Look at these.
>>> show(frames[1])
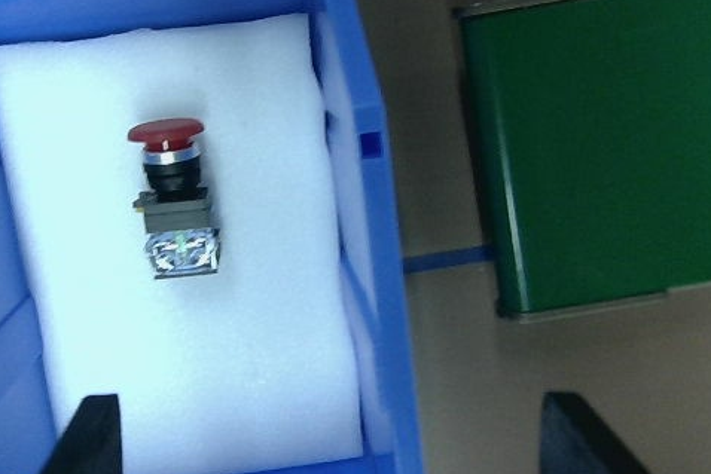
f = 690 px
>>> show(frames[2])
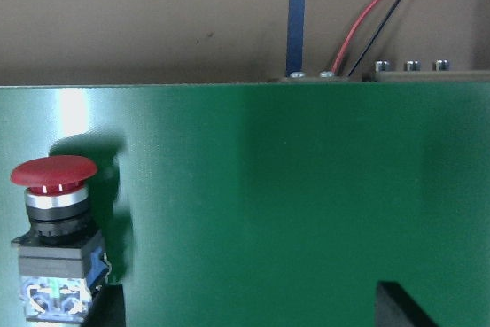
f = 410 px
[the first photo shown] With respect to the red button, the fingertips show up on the right side of the frame.
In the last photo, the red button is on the left.
